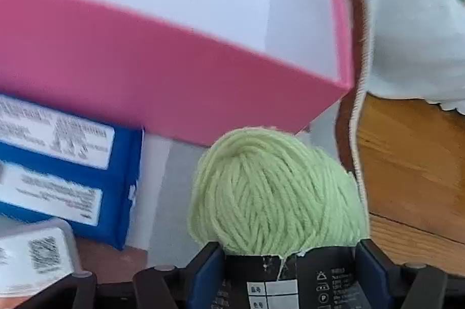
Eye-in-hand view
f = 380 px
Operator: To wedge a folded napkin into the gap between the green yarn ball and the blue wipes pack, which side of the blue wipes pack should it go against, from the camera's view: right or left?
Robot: right
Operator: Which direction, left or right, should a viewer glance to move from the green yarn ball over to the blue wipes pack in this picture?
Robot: left
